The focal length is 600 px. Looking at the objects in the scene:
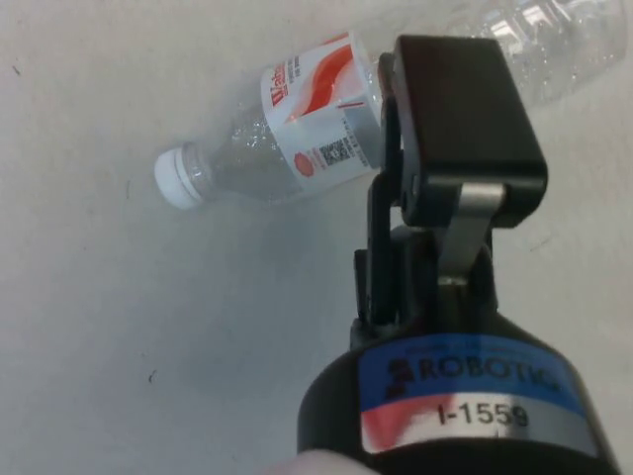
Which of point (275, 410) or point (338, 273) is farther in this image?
point (275, 410)

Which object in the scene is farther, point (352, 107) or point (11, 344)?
point (11, 344)

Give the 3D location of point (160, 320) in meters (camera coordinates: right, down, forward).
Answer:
(-0.112, 0.051, 0.429)

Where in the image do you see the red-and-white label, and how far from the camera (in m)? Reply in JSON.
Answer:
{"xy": [321, 99], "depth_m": 0.263}

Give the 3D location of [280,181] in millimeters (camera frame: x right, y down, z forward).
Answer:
(-18, -32, 290)

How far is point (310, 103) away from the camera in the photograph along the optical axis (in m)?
0.265

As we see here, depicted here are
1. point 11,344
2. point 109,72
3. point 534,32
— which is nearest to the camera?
point 534,32

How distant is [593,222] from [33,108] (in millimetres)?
337

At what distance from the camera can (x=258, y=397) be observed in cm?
48.8

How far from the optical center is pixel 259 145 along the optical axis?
0.278 m

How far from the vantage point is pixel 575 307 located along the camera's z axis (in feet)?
1.414

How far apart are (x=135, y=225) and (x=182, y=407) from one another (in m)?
0.186

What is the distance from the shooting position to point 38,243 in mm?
383

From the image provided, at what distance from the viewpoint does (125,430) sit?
51.2 centimetres

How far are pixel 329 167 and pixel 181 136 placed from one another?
102mm

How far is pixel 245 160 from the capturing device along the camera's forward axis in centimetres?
28.5

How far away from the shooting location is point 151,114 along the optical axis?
1.075 feet

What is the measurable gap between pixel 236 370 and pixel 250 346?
3.0 centimetres
